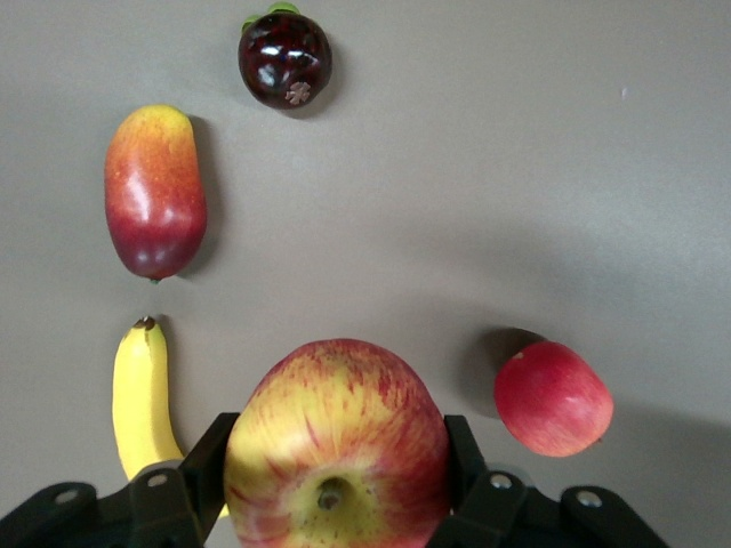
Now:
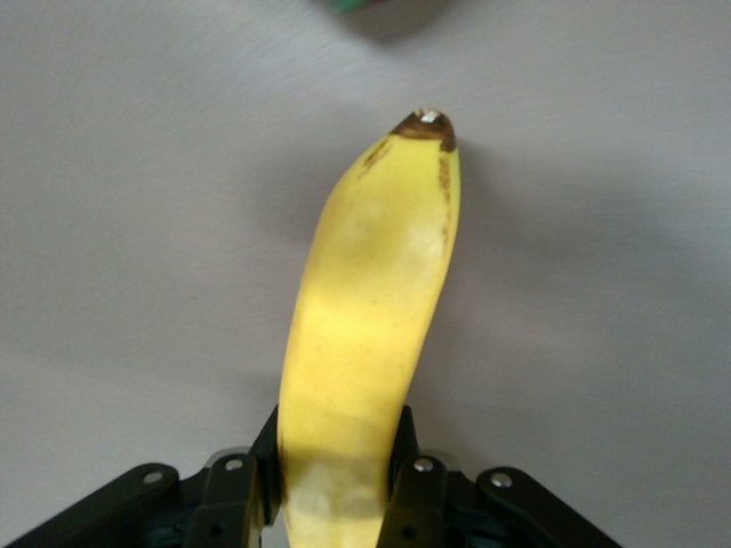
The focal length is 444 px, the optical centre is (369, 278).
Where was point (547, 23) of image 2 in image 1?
[235, 269]
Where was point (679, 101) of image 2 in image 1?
[286, 292]
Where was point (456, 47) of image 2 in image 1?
[205, 278]
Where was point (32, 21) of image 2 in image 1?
[41, 274]
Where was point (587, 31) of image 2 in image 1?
[249, 271]
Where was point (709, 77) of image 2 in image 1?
[293, 284]
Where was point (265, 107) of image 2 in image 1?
[137, 301]
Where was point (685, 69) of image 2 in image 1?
[285, 282]
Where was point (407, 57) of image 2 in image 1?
[188, 282]
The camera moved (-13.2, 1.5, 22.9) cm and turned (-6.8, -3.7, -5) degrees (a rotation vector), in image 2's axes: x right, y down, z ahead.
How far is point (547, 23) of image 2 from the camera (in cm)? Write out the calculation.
Match in image 1: (235, 269)
Lens distortion: small
With the camera's turn undone = (235, 269) rotated by (6.8, 3.7, 5) degrees = (268, 206)
Shift in x = 268 - 547 = -279 px
Pixels from centre = 268 - 369 = -101 px
Depth = (focal length × move right - pixels from centre × move ahead) / shift = (444 × (-13.2) - (-101) × 22.9) / (-279) = (-5860.8 - (-2312.9)) / (-279) = -3547.9 / (-279) = 12.7 cm
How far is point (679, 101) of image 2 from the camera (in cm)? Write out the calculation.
Match in image 1: (286, 292)
Lens distortion: small
With the camera's turn undone = (286, 292) rotated by (6.8, 3.7, 5) degrees = (316, 233)
Shift in x = 316 - 679 = -363 px
Pixels from centre = 316 - 369 = -53 px
Depth = (focal length × move right - pixels from centre × move ahead) / shift = (444 × (-13.2) - (-53) × 22.9) / (-363) = (-5860.8 - (-1213.7)) / (-363) = -4647.1 / (-363) = 12.8 cm
